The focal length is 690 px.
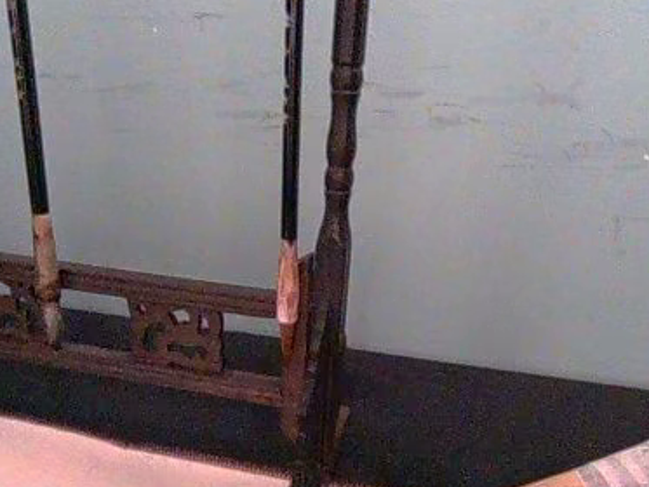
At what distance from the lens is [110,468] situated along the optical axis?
35.1 cm

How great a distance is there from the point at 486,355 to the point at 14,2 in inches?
13.84

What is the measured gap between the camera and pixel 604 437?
1.299ft

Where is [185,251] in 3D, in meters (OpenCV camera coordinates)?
(-0.102, 0.006, 0.508)

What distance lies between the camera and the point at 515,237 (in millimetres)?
445

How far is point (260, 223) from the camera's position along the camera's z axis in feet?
1.596

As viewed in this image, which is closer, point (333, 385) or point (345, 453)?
point (333, 385)

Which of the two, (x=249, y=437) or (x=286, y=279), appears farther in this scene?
(x=249, y=437)

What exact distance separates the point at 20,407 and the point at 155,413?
81mm

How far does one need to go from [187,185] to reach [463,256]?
0.199 metres

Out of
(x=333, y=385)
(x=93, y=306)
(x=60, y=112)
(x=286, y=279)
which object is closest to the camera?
(x=286, y=279)

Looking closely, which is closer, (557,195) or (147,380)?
(147,380)

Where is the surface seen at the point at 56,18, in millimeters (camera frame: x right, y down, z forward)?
(-179, -150, 475)

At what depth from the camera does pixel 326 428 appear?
0.329 metres

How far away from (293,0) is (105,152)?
277 mm

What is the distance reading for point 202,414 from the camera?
400mm

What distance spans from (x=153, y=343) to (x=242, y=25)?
216 millimetres

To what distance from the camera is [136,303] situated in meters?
0.333

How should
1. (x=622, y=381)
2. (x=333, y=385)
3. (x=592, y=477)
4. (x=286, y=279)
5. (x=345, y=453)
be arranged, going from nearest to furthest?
1. (x=592, y=477)
2. (x=286, y=279)
3. (x=333, y=385)
4. (x=345, y=453)
5. (x=622, y=381)

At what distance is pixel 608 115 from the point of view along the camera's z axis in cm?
40.9

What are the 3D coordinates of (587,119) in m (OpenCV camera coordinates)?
(0.158, -0.074, 0.413)

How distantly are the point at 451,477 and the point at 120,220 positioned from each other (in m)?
0.303

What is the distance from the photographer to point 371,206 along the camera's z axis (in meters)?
0.462
